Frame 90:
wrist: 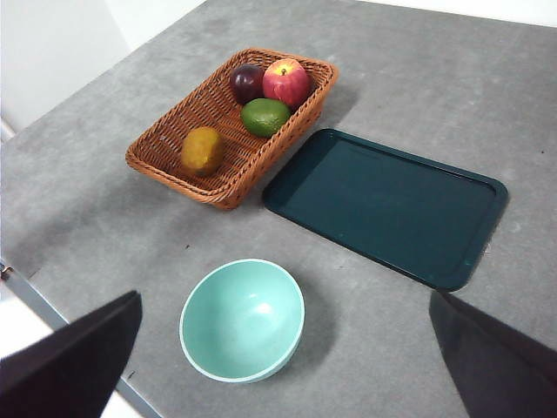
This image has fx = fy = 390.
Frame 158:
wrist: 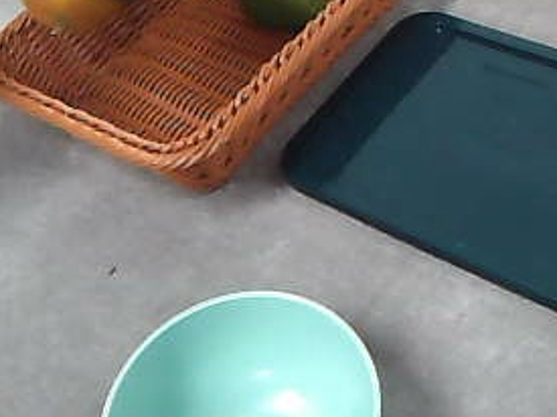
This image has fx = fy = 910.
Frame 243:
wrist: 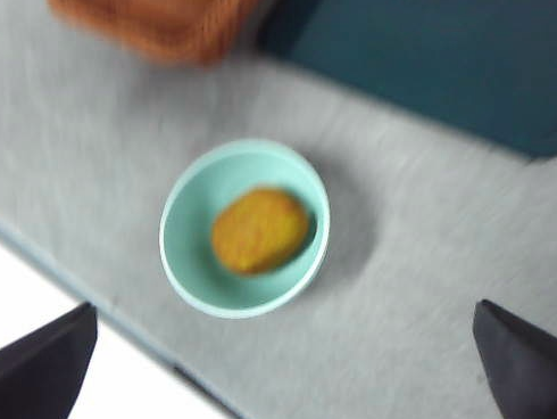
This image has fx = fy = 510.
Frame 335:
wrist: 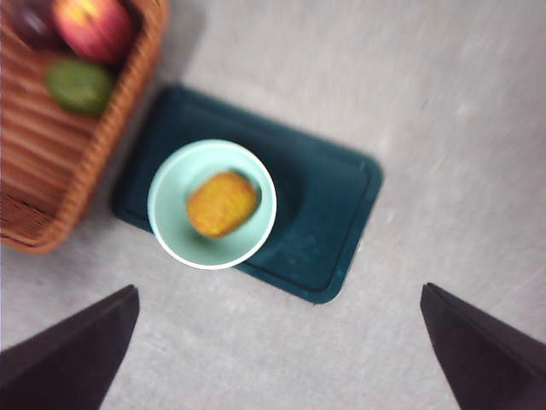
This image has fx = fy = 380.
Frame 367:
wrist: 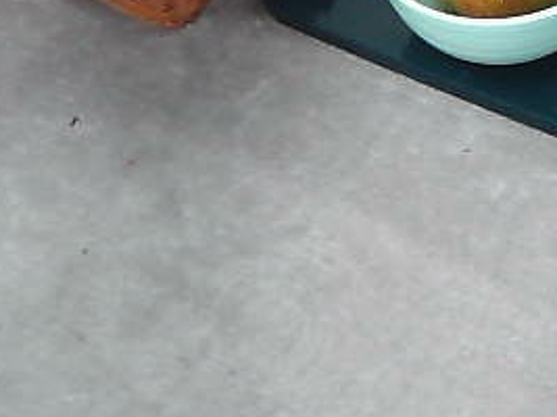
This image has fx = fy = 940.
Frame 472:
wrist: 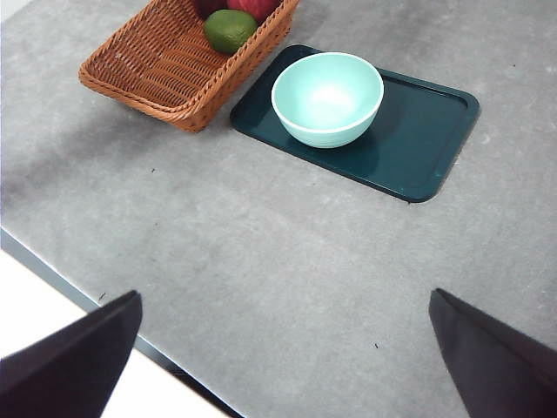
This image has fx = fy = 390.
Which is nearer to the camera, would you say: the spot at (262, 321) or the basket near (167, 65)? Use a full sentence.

Of the spot at (262, 321) and the basket near (167, 65), nearest the camera position is the spot at (262, 321).

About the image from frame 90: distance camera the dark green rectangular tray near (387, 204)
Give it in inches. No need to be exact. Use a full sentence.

As far as I can tell, the dark green rectangular tray near (387, 204) is 19 inches from the camera.

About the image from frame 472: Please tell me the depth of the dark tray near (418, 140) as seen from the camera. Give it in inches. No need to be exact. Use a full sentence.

The camera is separated from the dark tray near (418, 140) by 17 inches.

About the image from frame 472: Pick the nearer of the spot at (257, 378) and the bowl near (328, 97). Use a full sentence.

Comparing the spot at (257, 378) and the bowl near (328, 97), the smaller distance from the camera belongs to the spot at (257, 378).

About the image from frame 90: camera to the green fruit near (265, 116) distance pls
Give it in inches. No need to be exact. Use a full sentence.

The photo places the green fruit near (265, 116) at a depth of 21 inches.

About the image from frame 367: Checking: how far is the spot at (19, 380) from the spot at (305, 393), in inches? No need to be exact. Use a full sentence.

The 3D distance between the spot at (19, 380) and the spot at (305, 393) comes to 5 inches.

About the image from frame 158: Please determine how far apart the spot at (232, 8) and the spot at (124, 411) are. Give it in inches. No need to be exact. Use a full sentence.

The actual distance between the spot at (232, 8) and the spot at (124, 411) is close to 12 inches.

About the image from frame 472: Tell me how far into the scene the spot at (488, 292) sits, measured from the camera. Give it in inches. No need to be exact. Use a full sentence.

The spot at (488, 292) appears at a camera distance of 14 inches.

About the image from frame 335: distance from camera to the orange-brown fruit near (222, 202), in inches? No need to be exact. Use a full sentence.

The distance between the lens and the orange-brown fruit near (222, 202) is 15 inches.

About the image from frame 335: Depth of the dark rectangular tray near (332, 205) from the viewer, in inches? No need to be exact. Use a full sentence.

The z-distance from the camera to the dark rectangular tray near (332, 205) is 16 inches.

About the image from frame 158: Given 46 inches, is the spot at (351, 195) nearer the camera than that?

Yes.

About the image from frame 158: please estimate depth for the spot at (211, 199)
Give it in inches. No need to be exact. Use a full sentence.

The depth of the spot at (211, 199) is 21 inches.

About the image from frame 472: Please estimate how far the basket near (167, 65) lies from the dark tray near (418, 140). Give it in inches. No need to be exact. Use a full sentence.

distance from the basket near (167, 65) to the dark tray near (418, 140) is roughly 14 inches

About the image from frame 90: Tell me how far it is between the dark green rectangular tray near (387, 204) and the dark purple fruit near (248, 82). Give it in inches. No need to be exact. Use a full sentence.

As the crow flies, the dark green rectangular tray near (387, 204) to the dark purple fruit near (248, 82) is 11 inches.

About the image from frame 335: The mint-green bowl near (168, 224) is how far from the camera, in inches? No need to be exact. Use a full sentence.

From where the picture was taken, the mint-green bowl near (168, 224) is about 15 inches away.

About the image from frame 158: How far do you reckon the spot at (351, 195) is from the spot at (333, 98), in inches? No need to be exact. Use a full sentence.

A string stretched from the spot at (351, 195) to the spot at (333, 98) would measure 3 inches.

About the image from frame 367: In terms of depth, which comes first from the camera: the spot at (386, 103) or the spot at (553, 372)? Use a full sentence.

Between the spot at (386, 103) and the spot at (553, 372), the one that comes first in depth is the spot at (553, 372).

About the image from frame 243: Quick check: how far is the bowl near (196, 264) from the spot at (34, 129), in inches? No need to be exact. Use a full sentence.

The segment joining the bowl near (196, 264) and the spot at (34, 129) has a length of 10 inches.

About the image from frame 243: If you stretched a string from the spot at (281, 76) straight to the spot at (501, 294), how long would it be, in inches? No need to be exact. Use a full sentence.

The actual distance between the spot at (281, 76) and the spot at (501, 294) is close to 9 inches.

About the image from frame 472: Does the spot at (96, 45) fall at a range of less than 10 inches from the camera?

No.

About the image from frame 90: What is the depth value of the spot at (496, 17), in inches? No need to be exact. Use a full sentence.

As far as I can tell, the spot at (496, 17) is 27 inches from the camera.

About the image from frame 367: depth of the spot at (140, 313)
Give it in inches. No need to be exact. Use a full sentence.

Seen from the camera, the spot at (140, 313) lies at a depth of 17 inches.

